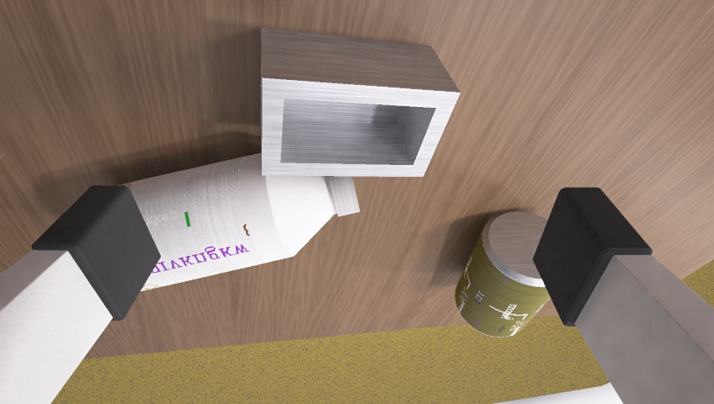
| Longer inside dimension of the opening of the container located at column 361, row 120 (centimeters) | 7 cm |
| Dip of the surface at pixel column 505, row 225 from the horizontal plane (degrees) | 90° |
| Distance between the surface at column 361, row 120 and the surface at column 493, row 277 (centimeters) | 17 cm |
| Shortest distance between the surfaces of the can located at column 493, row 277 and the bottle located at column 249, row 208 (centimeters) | 13 cm |
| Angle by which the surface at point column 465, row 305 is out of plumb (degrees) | 11° |
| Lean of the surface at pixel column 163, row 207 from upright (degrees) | 20° |
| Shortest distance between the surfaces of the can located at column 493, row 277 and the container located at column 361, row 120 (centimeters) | 13 cm |
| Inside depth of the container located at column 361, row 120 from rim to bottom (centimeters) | 4 cm |
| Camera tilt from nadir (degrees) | 50° |
